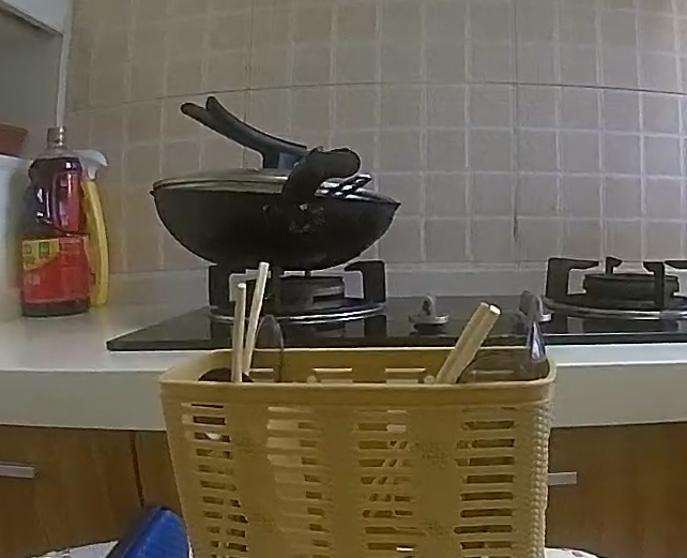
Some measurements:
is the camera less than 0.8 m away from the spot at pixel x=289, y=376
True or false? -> True.
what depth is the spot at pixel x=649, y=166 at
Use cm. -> 102.6 cm.
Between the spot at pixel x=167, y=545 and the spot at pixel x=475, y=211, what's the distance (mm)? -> 997 mm.
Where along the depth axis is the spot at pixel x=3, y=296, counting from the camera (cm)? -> 94.3 cm.
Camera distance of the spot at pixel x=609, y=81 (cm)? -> 102.5 cm.
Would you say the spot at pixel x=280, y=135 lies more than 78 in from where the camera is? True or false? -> False.
